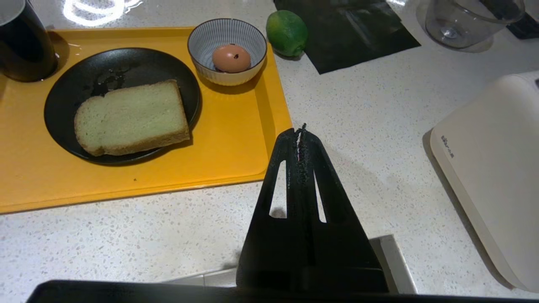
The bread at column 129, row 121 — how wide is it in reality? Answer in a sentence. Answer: The true width of the bread at column 129, row 121 is 13.6 centimetres.
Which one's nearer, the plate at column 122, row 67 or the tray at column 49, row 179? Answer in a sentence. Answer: From the camera's viewpoint, the closer of the plate at column 122, row 67 and the tray at column 49, row 179 is the tray.
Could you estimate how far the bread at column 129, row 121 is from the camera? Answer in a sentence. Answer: The scene depth at the bread at column 129, row 121 is 34.9 centimetres.
